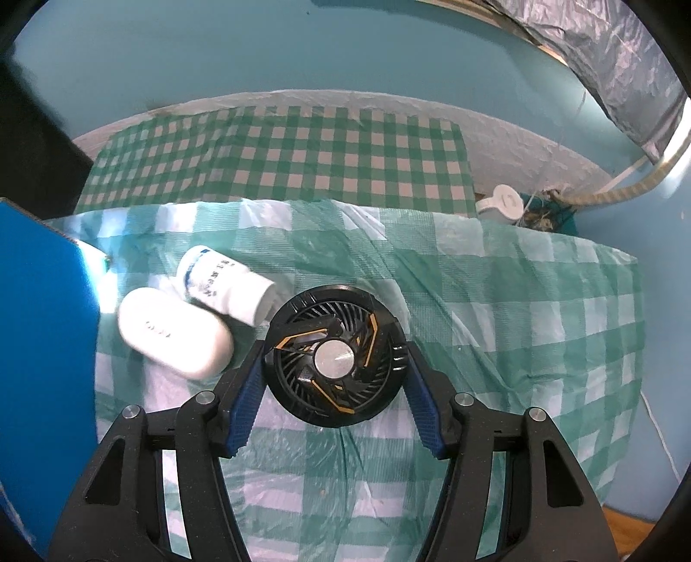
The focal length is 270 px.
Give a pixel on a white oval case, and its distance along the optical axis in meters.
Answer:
[175, 340], 0.112 meters

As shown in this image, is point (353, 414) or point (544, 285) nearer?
point (353, 414)

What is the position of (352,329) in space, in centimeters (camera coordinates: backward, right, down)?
(-10.9, 0.7, 2.1)

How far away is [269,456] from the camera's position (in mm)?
122

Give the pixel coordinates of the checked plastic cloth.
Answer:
(540, 329)

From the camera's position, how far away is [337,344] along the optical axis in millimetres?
105

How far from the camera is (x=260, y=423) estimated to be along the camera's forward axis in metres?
0.127

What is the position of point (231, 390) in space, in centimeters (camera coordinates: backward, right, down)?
(-8.0, -3.5, 3.8)

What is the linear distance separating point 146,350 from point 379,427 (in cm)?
13.2

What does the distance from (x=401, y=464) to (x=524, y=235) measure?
0.171m

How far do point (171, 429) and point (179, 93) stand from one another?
821 mm

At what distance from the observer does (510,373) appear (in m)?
0.132

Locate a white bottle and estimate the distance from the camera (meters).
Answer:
(227, 288), 0.119 meters

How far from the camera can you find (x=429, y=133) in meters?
0.565

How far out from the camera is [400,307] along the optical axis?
142mm

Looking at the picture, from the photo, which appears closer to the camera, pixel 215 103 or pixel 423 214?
pixel 423 214

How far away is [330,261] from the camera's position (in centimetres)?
14.7

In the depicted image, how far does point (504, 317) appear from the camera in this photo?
0.140m

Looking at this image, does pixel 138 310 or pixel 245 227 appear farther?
pixel 245 227

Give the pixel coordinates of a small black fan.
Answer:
[336, 361]

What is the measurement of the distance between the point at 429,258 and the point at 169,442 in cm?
15.3
